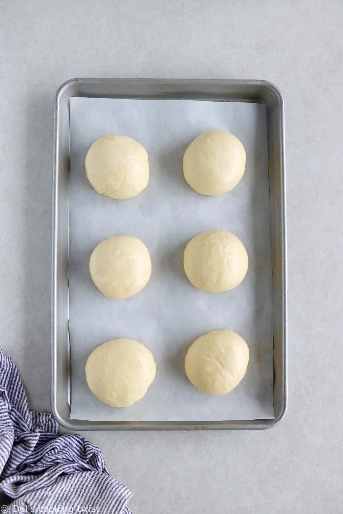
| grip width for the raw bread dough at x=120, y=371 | 79 millimetres. |
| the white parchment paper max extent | 379 millimetres. |
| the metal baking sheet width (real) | 249 millimetres. |
